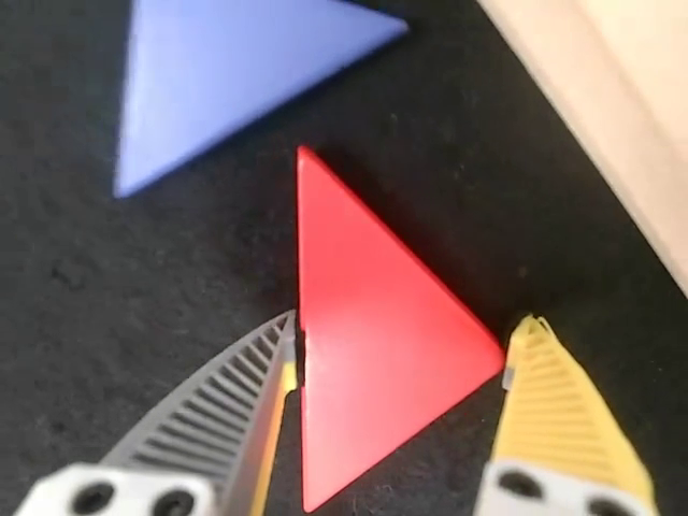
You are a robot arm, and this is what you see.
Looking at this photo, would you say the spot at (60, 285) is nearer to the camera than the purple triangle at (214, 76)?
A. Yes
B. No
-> B
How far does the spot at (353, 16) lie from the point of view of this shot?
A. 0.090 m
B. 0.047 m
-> A
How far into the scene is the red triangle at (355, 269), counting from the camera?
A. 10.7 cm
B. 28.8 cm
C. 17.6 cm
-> A
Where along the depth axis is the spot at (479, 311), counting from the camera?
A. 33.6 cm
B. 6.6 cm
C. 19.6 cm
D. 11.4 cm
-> D
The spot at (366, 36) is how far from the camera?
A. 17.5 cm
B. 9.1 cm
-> B
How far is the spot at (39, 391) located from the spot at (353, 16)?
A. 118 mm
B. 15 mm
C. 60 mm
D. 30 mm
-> A
